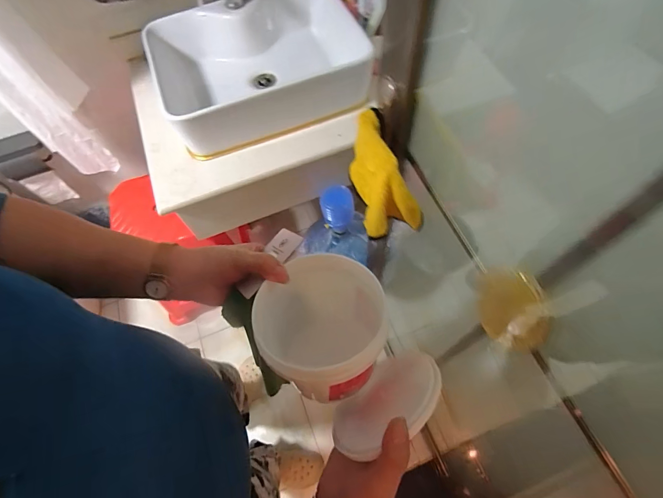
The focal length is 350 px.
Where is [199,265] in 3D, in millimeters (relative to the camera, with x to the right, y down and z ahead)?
(-131, 16, 350)

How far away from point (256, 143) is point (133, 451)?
2.167 feet

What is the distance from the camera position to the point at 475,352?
1188 millimetres

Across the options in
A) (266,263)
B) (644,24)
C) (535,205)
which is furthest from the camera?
(535,205)

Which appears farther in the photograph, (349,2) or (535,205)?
(535,205)

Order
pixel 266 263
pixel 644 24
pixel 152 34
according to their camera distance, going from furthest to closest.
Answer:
pixel 644 24, pixel 152 34, pixel 266 263

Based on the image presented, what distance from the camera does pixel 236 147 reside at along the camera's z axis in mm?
782

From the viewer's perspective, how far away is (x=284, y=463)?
101.8cm

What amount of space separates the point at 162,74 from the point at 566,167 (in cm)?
128.8

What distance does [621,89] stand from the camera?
1069mm

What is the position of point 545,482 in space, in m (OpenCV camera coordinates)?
(0.600, 0.654, 0.990)

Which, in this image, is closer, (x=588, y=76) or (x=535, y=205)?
(x=588, y=76)

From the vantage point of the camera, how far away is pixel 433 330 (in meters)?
1.241

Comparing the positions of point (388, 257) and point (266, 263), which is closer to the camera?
point (266, 263)

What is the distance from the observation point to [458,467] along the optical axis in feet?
3.414

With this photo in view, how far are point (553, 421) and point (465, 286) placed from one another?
0.481 meters

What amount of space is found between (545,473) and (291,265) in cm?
111.2

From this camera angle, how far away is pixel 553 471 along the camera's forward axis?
998 millimetres

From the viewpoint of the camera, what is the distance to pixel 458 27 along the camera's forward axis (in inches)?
27.73

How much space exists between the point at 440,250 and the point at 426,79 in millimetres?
551

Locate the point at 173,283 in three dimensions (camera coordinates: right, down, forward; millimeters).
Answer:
(-155, 33, 346)

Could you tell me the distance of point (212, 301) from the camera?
36.5 cm

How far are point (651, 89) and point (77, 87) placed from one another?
1541 millimetres
